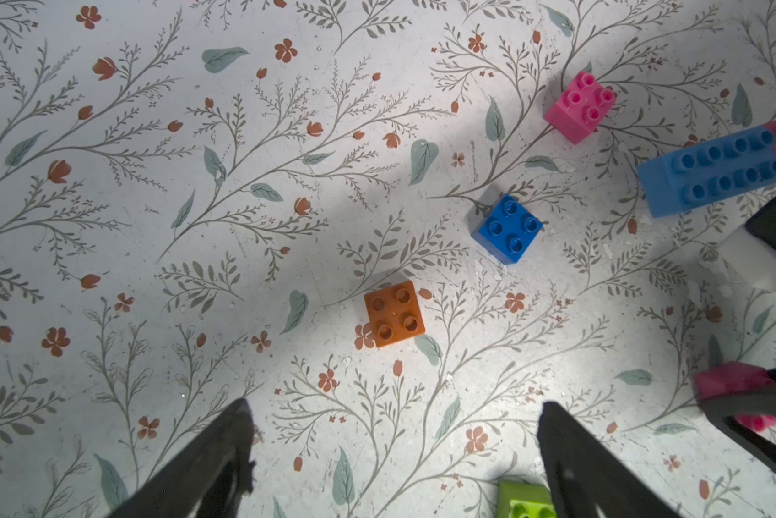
Someone behind the camera is looking at the light-blue bar at (713, 172). Which way should they turn their head to see the orange brick at (394, 313), right or left?
(A) right
(B) left
(B) left

Does nudging the orange brick at (394, 313) on its left side, as the camera sees it, move it closer or farther, relative to the loose pink brick at (580, 105)?
(A) closer
(B) farther
(A) closer

Relative to the blue brick at (507, 228), is the camera's pointing error a rightward one?
(A) no
(B) yes
(A) no

If this photo were cut into a left photo and a right photo, which one, left or right, would the light-blue bar at (713, 172) mostly fit into?
(A) right
(B) left
(A) right

Which way should the loose pink brick at (580, 105) slide to reach the farther side edge of the photo, right or left?
(A) left
(B) right
(A) left

